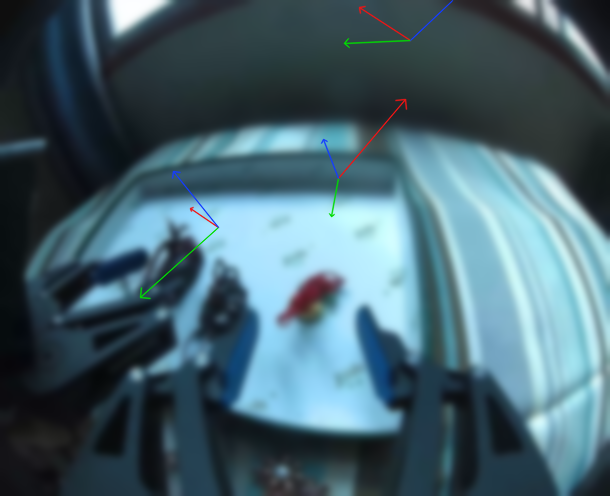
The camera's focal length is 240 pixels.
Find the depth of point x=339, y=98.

Around 20.9 in

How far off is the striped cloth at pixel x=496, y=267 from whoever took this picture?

Around 5.9 in

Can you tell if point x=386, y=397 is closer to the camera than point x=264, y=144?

Yes

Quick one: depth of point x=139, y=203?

Around 10.3 in

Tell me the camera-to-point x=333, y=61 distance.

Around 17.4 in

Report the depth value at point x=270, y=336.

Around 5.5 in

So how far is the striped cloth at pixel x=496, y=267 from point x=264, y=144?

Around 12.9 in

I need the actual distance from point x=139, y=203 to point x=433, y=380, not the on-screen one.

Around 14.3 in

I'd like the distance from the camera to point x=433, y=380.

Around 2.4 in

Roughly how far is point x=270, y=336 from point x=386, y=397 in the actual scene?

Around 3.5 in

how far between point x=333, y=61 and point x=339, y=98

Around 4.5 in

